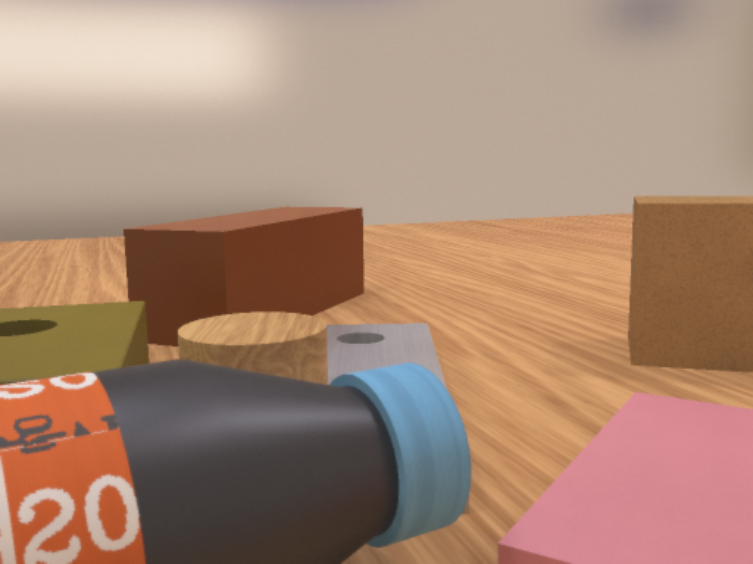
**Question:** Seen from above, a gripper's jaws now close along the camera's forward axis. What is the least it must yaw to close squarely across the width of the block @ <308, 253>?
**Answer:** 68°

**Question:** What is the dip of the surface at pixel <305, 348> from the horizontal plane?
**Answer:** 90°

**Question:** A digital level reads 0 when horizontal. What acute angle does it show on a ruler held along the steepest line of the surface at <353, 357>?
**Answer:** 0°

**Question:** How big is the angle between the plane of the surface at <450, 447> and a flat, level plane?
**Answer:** 70°

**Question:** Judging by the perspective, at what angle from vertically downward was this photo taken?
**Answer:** 81°

